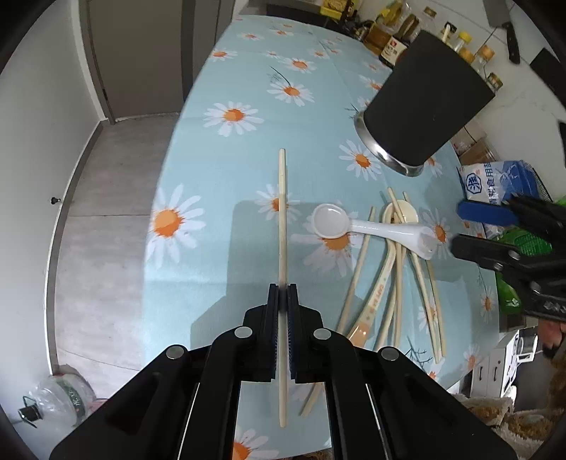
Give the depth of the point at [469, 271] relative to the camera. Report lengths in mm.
217 mm
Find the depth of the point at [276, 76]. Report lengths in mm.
251 mm
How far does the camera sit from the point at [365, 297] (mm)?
167 mm
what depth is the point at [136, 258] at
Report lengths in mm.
905 mm
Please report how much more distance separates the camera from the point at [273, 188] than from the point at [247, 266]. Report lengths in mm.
28 mm
